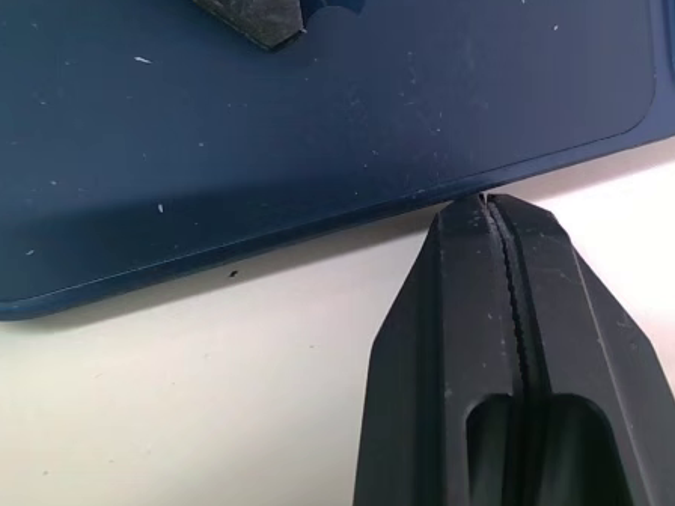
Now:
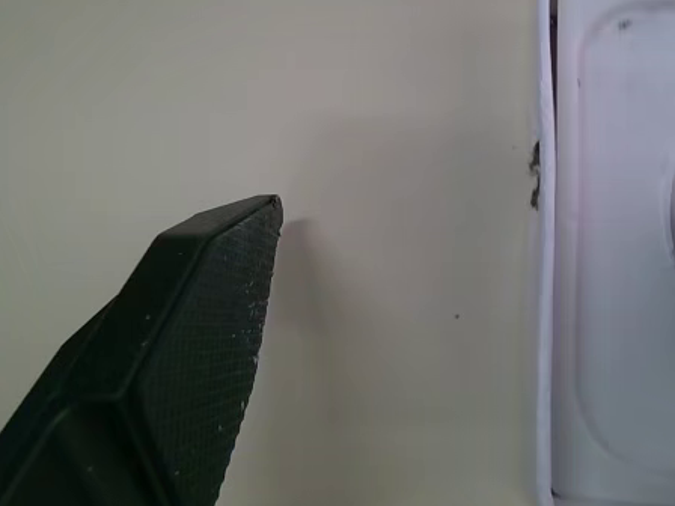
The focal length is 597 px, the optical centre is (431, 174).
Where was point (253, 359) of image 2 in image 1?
on the gripper
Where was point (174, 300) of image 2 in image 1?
on the gripper
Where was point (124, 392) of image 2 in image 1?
on the gripper
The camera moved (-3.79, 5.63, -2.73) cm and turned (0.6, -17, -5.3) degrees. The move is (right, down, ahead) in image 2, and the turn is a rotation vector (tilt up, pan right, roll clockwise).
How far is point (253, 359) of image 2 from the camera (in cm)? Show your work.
In image 1: it moves with the camera, so can't triangulate
Depth by eye ≈ 8.7 cm
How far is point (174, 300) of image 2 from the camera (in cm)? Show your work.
In image 1: it moves with the camera, so can't triangulate
Depth by eye ≈ 6.4 cm
